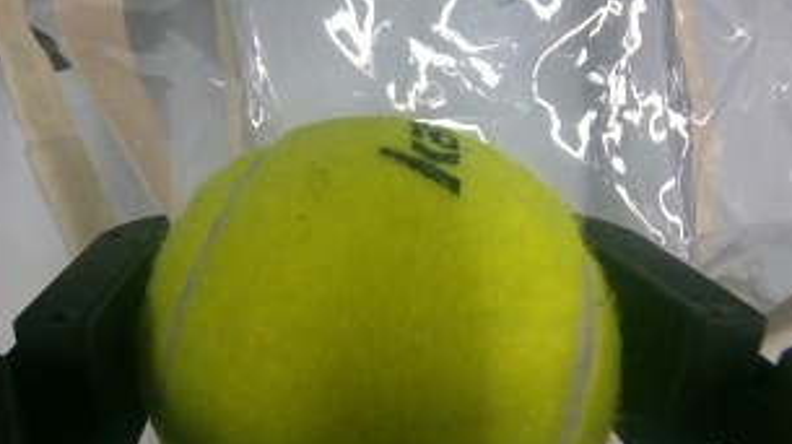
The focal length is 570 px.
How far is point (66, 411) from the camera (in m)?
0.072
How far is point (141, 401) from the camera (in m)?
0.083
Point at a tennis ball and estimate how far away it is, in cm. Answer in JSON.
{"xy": [380, 372], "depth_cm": 6.3}
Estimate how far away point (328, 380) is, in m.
0.063
